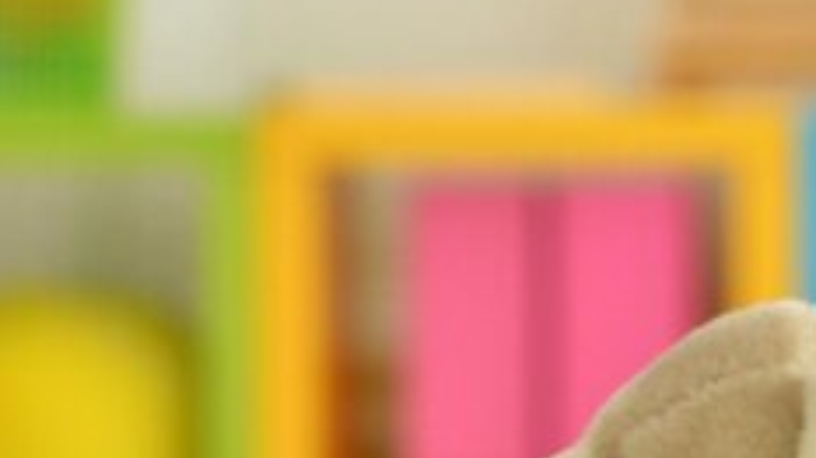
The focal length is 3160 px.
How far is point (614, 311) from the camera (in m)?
2.543
